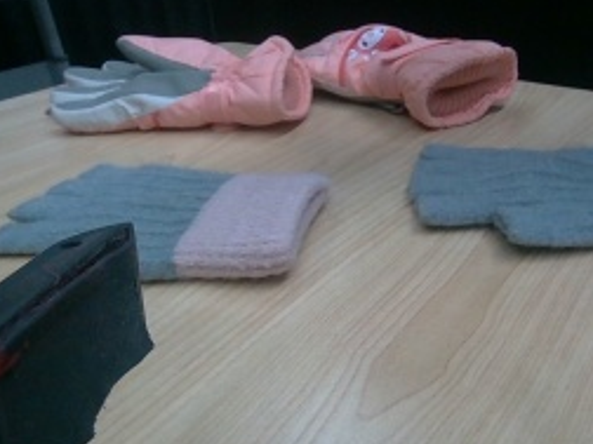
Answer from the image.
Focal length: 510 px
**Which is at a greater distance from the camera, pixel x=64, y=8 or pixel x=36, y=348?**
Pixel x=64, y=8 is more distant.

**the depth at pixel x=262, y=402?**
Estimated at 16.3 centimeters.

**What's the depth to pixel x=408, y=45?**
Its depth is about 37.1 centimeters.

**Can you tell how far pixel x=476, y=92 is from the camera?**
Around 35.4 centimeters.

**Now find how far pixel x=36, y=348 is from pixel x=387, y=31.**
I'd say 38.7 centimeters.

